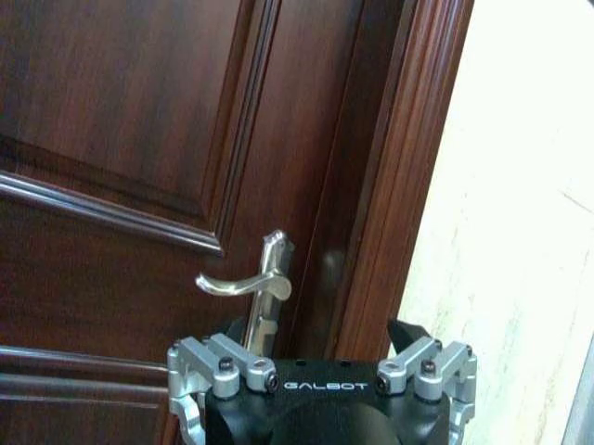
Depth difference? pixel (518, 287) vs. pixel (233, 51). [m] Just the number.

0.096

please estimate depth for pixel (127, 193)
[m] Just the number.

0.339

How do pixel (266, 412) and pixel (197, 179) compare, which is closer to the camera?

pixel (266, 412)

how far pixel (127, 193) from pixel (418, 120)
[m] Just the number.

0.330

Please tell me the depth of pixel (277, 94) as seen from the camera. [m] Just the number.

0.386

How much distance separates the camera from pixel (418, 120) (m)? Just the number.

0.334

